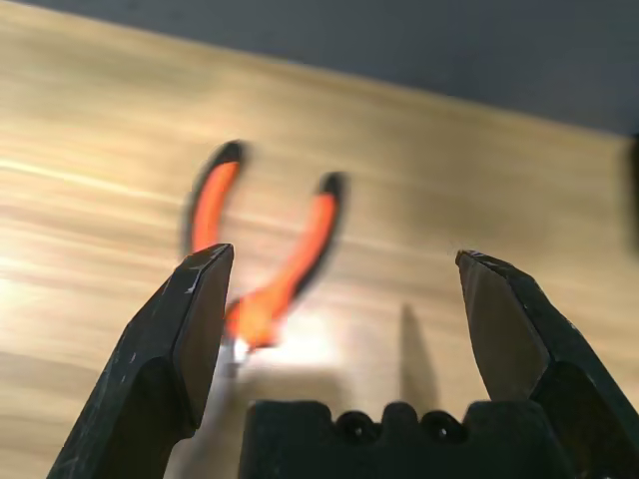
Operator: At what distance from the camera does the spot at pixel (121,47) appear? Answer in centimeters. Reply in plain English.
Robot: The camera depth at the spot at pixel (121,47) is 22.9 cm.
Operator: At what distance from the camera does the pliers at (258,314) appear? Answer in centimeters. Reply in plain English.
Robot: The camera depth at the pliers at (258,314) is 17.4 cm.
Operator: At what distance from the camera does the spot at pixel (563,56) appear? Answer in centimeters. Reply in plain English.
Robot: The camera depth at the spot at pixel (563,56) is 19.7 cm.
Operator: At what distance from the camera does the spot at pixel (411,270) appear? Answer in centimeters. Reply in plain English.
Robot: The camera depth at the spot at pixel (411,270) is 18.7 cm.
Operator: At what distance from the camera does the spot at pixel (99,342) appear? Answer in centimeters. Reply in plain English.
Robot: The camera depth at the spot at pixel (99,342) is 16.6 cm.
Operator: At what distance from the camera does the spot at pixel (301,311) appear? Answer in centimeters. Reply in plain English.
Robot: The camera depth at the spot at pixel (301,311) is 17.7 cm.
